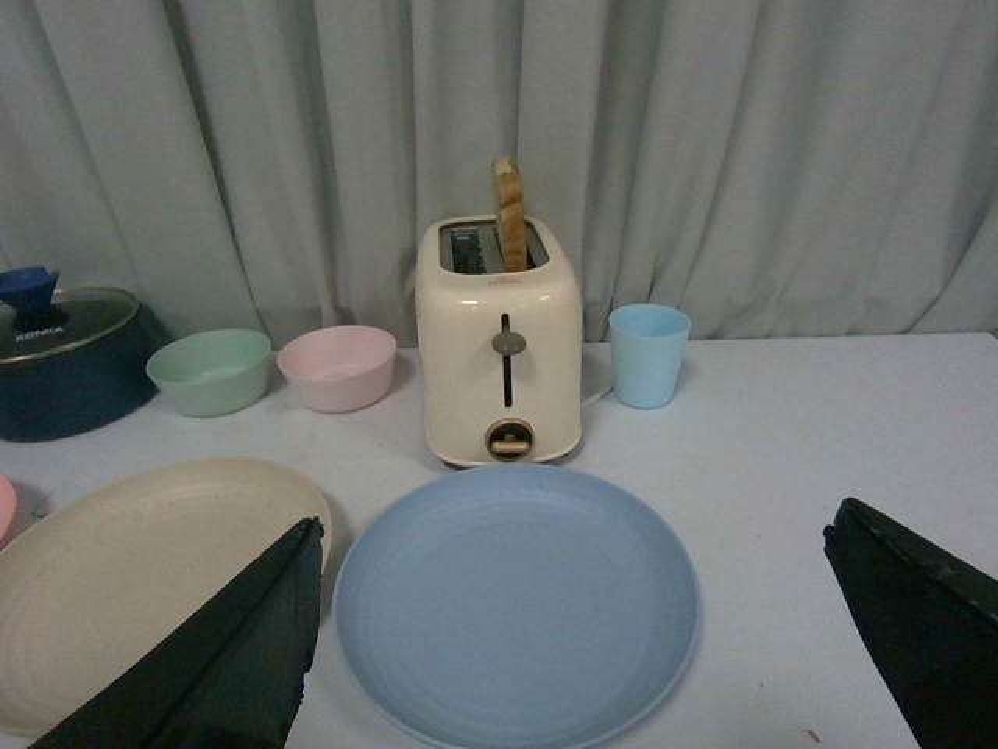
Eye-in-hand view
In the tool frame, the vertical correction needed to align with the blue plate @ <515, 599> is 26 centimetres down.
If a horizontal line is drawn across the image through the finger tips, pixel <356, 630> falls below it.
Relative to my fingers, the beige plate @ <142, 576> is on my left.
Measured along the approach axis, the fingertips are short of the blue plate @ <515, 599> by 20 centimetres.
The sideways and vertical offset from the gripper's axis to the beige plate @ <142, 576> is 26 centimetres left and 26 centimetres down.
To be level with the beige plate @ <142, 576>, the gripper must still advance 23 centimetres.
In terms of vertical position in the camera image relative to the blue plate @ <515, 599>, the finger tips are further up.
